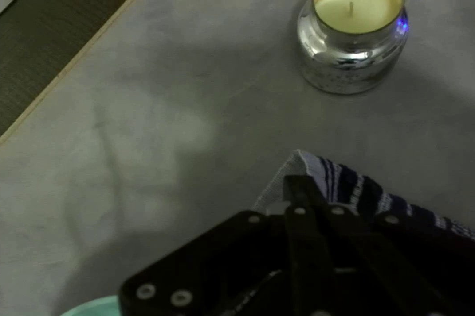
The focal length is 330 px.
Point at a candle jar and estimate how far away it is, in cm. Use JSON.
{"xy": [347, 60], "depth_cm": 22.6}
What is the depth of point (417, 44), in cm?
27.3
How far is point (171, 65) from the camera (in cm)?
30.5
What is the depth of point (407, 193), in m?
0.237
